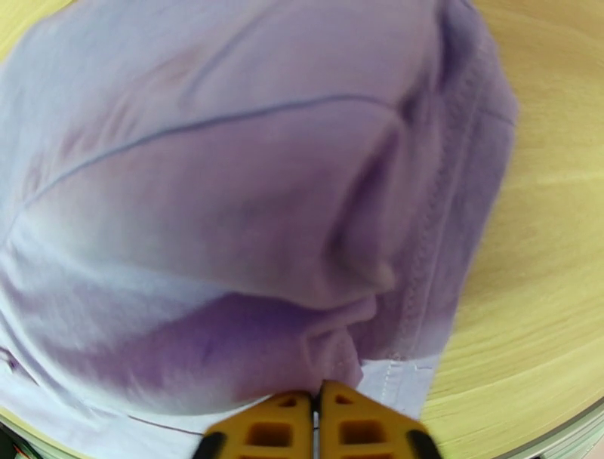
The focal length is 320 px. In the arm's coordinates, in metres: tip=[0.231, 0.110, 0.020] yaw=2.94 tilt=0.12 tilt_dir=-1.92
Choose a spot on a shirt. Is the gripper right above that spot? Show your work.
Shirt: pixel (226, 189)
Where the gripper would land: (316, 369)
Error right in the image ≈ -0.022 m
Error up in the image ≈ 0.062 m
Image right, in the arm's axes = (cos(yaw), sin(yaw)) = (cos(2.94), sin(2.94)) = (-0.980, 0.200)
Image up, in the arm's axes = (-sin(yaw), cos(yaw)) = (-0.200, -0.980)
Move = error right × image right + error up × image up = -0.022 × (-0.980, 0.200) + 0.062 × (-0.200, -0.980) = (0.009, -0.065) m
Target = tip + move = (0.231, 0.110) + (0.009, -0.065) = (0.240, 0.045) m
Distance to move = √(0.009² + (-0.065)²) = 0.066 m
Lined up (within 0.02 m)? 0.066 ≥ 0.02, so no
